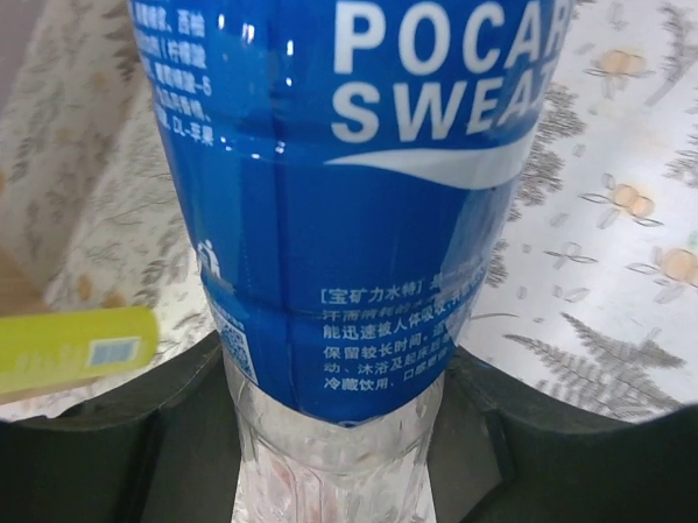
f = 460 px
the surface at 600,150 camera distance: 21.0 centimeters
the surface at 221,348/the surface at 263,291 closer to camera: the surface at 263,291
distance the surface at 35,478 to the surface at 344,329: 3.9 centimeters
